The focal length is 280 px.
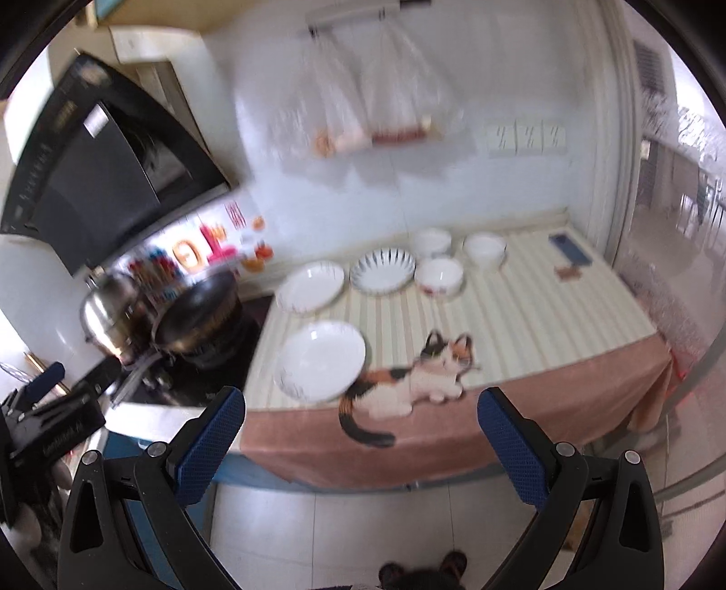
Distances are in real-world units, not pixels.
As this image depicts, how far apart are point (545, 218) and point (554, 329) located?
43.8cm

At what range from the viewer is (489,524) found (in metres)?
0.765

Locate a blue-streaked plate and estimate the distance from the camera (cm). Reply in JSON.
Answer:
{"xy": [382, 271], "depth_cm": 77.7}

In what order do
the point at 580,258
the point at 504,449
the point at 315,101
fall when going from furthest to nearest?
the point at 580,258 > the point at 315,101 > the point at 504,449

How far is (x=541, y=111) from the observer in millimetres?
490

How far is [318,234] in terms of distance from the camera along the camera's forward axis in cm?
79.3

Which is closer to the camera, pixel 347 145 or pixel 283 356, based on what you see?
pixel 347 145

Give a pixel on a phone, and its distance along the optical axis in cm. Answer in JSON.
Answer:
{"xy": [570, 248], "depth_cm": 63.9}

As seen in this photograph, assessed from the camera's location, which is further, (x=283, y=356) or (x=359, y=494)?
(x=359, y=494)

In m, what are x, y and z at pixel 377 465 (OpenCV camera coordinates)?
(0.029, 0.301, 0.470)

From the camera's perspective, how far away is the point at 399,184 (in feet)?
2.244

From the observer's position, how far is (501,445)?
8.5 centimetres

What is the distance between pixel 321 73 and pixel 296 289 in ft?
1.986

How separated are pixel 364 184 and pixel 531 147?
492 mm

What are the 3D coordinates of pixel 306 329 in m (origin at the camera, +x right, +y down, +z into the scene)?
(-0.133, 0.053, 0.661)

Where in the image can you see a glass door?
(672, 282)

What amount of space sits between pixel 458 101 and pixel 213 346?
82.7 centimetres

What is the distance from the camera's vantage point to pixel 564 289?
1.815 ft

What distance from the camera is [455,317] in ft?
1.953

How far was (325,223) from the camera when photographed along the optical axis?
768 mm
